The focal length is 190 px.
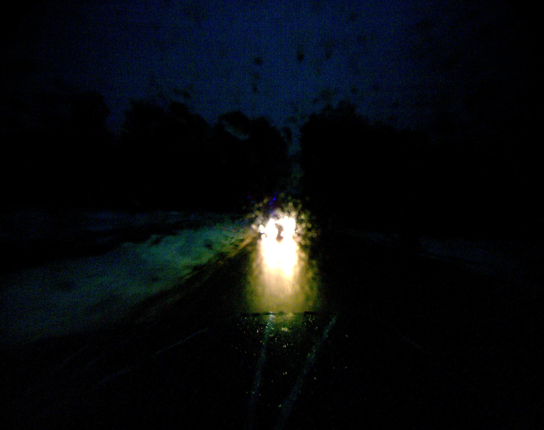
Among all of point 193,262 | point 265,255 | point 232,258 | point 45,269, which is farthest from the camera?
point 265,255

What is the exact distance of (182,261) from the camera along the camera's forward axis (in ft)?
17.6

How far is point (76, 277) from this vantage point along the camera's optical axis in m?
3.27

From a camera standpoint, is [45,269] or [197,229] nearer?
[45,269]

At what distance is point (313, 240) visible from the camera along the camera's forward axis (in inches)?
479

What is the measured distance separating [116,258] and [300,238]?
10439 millimetres

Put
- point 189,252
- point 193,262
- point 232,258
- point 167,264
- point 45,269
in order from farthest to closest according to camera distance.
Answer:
point 232,258 > point 189,252 > point 193,262 > point 167,264 > point 45,269

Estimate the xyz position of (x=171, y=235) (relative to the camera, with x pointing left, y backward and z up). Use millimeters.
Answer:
(3692, -6972, -670)

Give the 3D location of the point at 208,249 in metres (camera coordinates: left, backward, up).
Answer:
(2.38, -7.07, -1.18)

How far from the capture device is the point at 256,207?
49.7 meters

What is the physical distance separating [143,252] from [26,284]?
2270mm

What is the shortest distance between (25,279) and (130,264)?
4.85 ft

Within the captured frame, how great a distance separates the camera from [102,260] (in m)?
3.99

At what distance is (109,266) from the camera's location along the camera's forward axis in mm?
3899

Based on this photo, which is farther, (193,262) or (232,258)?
(232,258)

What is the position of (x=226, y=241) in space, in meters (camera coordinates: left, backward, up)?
(2.29, -9.39, -1.18)

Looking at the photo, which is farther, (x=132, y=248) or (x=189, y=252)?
(x=189, y=252)

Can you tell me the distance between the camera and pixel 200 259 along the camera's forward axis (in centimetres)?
599

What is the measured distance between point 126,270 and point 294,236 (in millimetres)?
11591

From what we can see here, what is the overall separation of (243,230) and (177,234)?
6.65 m

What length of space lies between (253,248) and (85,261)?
6.62 m

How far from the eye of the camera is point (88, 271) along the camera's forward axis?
3.55 m

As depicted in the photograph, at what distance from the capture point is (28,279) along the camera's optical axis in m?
2.86
